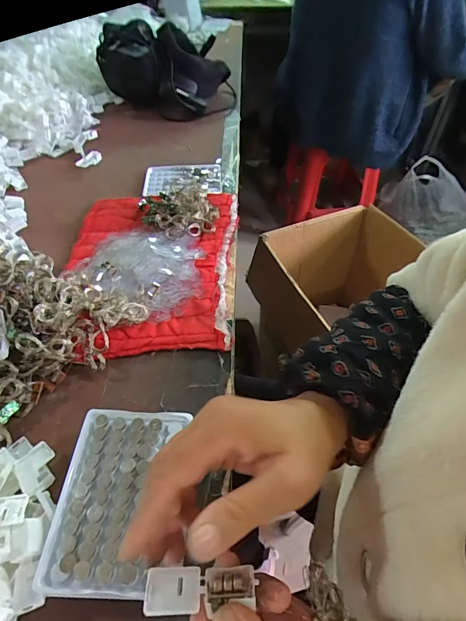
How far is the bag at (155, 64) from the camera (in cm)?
85.5
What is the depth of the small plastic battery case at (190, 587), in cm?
18.6
